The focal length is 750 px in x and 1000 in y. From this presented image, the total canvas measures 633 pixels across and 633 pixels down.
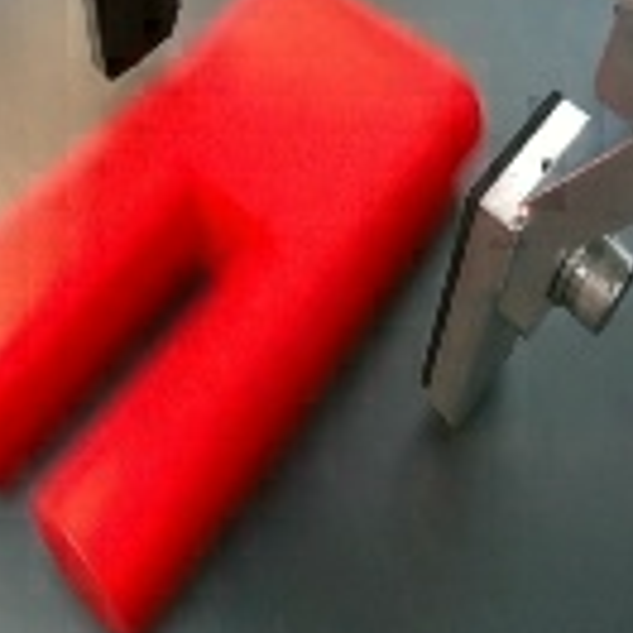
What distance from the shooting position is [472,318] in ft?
0.407

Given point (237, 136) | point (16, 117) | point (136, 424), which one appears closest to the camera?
point (136, 424)

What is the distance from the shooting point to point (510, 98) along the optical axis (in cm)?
17.6

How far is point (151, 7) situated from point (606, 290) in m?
0.102

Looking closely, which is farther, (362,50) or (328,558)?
(362,50)

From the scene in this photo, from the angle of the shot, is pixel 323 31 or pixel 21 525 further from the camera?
pixel 323 31

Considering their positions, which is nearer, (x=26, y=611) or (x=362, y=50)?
(x=26, y=611)

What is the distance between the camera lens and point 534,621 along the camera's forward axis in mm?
118

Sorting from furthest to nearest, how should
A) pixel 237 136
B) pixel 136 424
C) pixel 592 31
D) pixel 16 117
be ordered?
pixel 592 31
pixel 16 117
pixel 237 136
pixel 136 424

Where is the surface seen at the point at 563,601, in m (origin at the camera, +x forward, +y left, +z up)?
(0.120, -0.038, -0.033)

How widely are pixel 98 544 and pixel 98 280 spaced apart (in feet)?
0.118

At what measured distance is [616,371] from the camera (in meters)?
0.142

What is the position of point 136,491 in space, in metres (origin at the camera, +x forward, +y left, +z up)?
(0.104, 0.025, -0.019)

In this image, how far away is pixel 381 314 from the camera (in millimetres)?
144

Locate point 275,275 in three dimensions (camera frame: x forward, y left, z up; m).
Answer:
(0.121, 0.007, 0.005)

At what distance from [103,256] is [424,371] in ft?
0.187

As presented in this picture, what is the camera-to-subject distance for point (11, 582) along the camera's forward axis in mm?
114

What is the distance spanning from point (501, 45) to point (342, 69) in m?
0.057

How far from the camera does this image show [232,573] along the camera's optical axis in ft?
0.387

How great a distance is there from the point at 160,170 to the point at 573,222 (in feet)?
0.221

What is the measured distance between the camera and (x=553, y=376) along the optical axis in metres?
0.140

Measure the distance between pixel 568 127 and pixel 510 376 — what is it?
0.125ft

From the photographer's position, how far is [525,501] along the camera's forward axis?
0.128 m
